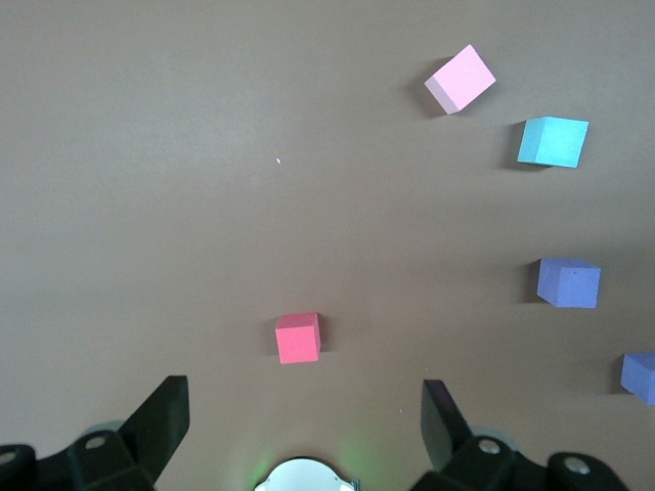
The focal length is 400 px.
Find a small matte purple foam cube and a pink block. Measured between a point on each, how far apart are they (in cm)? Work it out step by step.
Small matte purple foam cube: at (569, 281), depth ≈ 58.4 cm
Pink block: at (465, 77), depth ≈ 52.4 cm
Difference in the image plane ≈ 32.8 cm
Depth difference = 58.4 - 52.4 = 6.0 cm
Straight-line distance = sqrt(difference in the image plane^2 + depth difference^2) = sqrt(32.8^2 + 6.0^2) = 33.3 cm
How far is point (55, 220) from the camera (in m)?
0.645
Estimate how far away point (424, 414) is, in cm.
14.5
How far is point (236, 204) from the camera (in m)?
0.631
